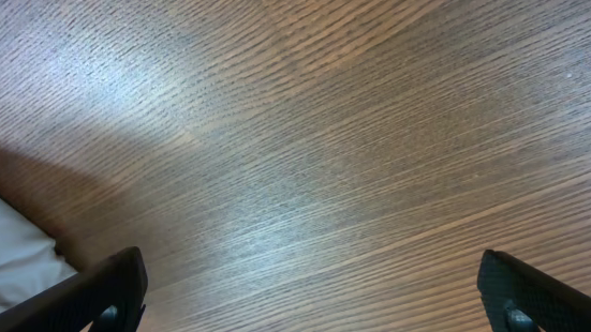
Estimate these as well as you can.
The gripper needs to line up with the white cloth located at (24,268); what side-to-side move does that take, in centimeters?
21.8 cm to the left
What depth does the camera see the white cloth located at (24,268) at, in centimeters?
~25.3 cm
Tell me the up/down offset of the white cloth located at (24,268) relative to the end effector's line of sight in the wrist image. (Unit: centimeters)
12.1 cm down
